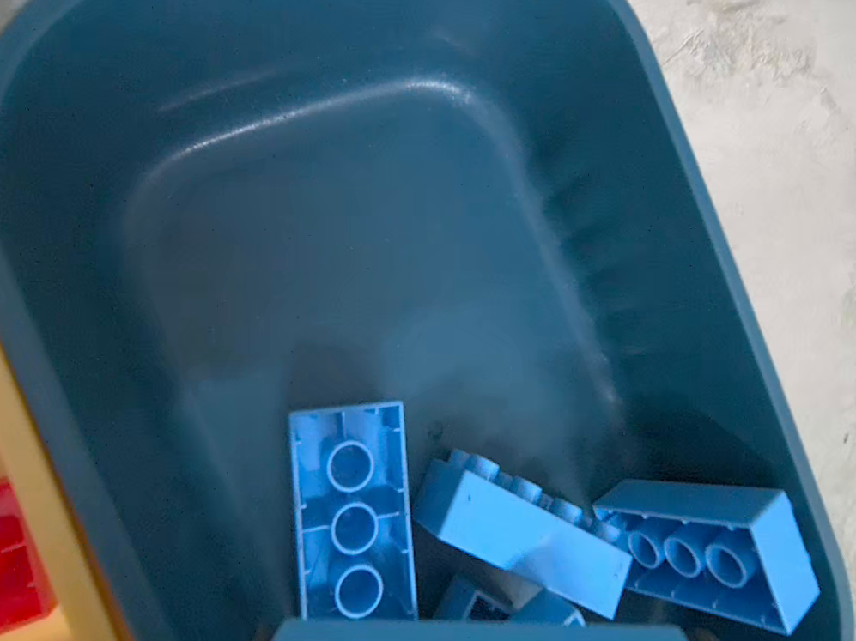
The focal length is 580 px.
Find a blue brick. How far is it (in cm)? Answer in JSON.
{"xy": [351, 498], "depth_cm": 15.9}
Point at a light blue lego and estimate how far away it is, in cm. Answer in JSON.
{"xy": [718, 548], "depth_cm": 17.3}
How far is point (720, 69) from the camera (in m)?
0.26
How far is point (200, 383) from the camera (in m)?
0.16
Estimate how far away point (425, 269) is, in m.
0.19
